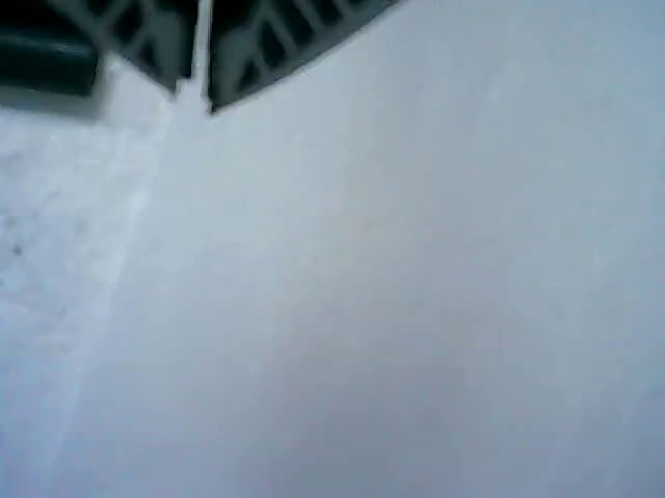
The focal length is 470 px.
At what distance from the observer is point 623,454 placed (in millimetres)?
278

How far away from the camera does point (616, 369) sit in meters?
0.272

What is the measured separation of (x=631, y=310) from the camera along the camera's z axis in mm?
268

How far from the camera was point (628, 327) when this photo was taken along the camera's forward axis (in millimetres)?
269

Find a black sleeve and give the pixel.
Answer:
(47, 62)

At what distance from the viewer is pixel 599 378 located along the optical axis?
27.2 cm

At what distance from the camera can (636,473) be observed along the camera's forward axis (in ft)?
0.916

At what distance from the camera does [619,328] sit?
0.883 feet

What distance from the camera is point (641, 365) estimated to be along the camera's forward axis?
0.272 metres
